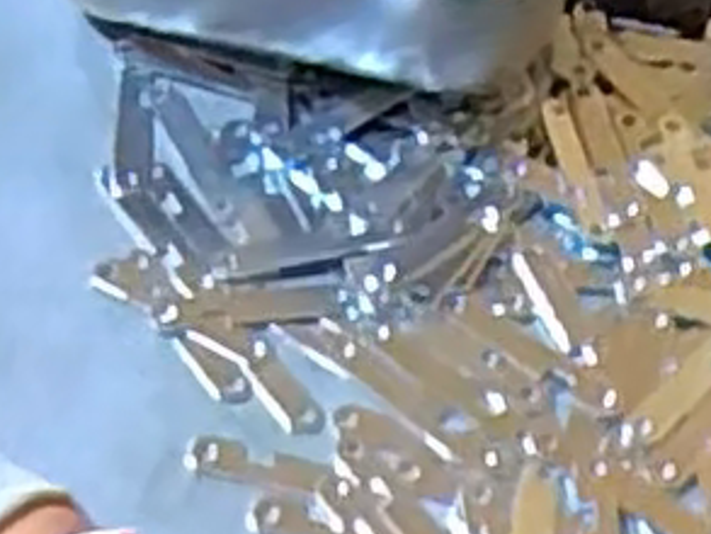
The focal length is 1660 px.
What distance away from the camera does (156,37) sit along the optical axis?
496 mm

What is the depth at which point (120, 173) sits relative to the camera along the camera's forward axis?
473 millimetres

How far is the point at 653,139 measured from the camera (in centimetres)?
48.6

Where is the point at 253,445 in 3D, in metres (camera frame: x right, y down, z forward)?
(-0.026, 0.045, 0.426)

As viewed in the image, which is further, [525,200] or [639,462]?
[525,200]

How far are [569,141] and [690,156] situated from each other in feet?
0.11

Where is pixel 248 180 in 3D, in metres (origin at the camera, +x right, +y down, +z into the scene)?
(-0.031, -0.025, 0.475)

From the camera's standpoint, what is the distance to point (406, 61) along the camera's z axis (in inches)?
18.32

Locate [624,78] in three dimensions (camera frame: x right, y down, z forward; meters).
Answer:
(0.080, -0.056, 0.500)

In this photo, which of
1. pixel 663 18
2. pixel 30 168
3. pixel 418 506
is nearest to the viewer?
pixel 418 506

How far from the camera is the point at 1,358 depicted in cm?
42.7

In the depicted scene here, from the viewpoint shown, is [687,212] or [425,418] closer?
[425,418]

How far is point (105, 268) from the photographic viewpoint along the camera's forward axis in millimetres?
449

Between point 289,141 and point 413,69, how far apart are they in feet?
0.14

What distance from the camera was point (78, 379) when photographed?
429 mm

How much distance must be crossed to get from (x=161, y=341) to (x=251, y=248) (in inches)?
1.54

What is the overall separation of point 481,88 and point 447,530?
0.445 feet

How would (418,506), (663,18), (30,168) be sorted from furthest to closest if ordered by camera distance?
(663,18), (30,168), (418,506)

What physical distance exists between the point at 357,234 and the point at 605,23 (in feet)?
0.38

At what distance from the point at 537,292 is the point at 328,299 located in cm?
5.7

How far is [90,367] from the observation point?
1.414ft

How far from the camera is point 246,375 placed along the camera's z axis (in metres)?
0.44
